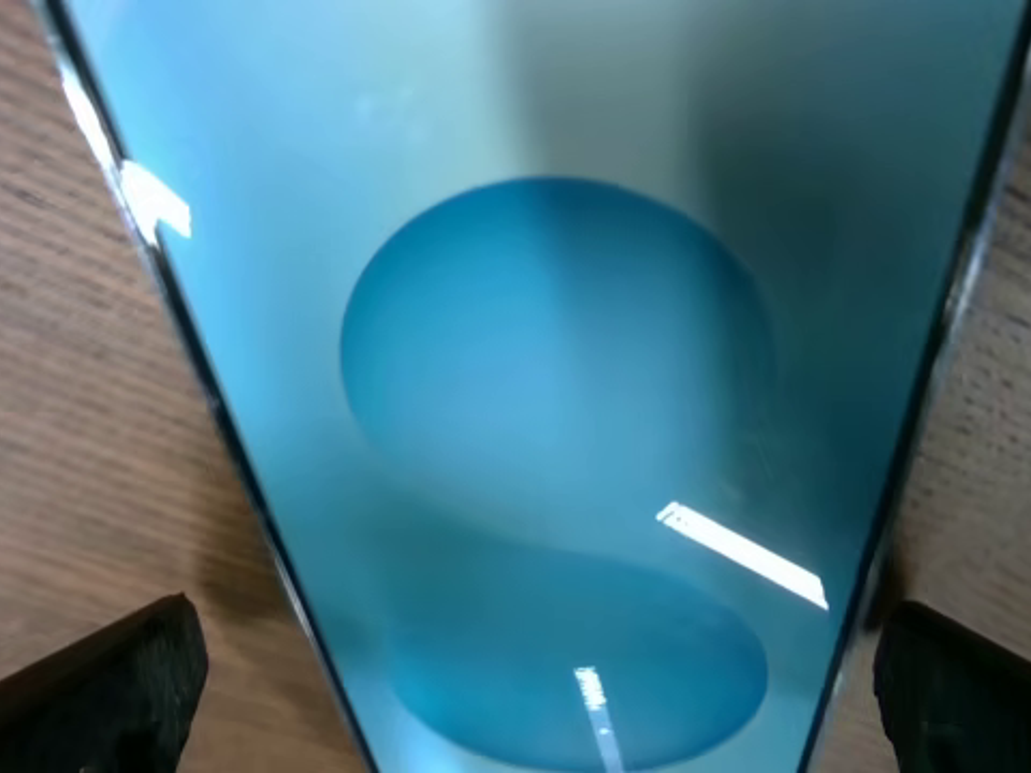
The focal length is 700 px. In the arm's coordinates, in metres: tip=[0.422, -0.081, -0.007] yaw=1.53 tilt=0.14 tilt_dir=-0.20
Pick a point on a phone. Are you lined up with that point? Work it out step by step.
Phone: pixel (561, 239)
Going straight down, the gripper lands at: (544, 624)
Gap right in the picture ≈ 0.002 m
Gap up in the picture ≈ 0.056 m
Picture right, in the arm's axes = (cos(yaw), sin(yaw)) = (cos(1.53), sin(1.53)) = (0.041, 0.999)
Picture up, in the arm's axes = (-sin(yaw), cos(yaw)) = (-0.999, 0.041)
Move = gap right × picture right + gap up × picture up = 0.002 × (0.041, 0.999) + 0.056 × (-0.999, 0.041) = (-0.056, 0.004) m
Goal = tip + move = (0.422, -0.081) + (-0.056, 0.004) = (0.366, -0.077) m
Distance to move = √((-0.056)² + 0.004²) = 0.056 m
Lined up (within 0.02 m)? 0.056 ≥ 0.02, so no
